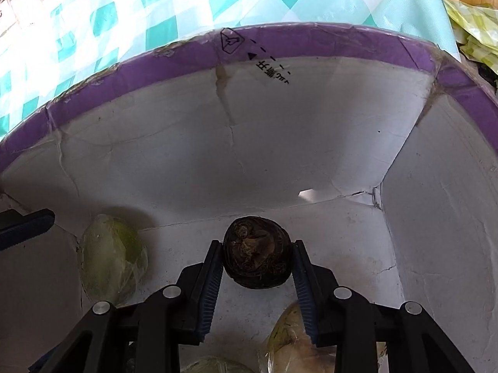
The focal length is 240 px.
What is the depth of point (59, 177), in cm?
10.3
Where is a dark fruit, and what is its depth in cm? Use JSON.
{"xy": [255, 246], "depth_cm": 10.7}
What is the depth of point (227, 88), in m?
0.088
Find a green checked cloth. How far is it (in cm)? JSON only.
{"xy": [154, 5], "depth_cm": 28.3}
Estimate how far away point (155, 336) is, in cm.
5.3
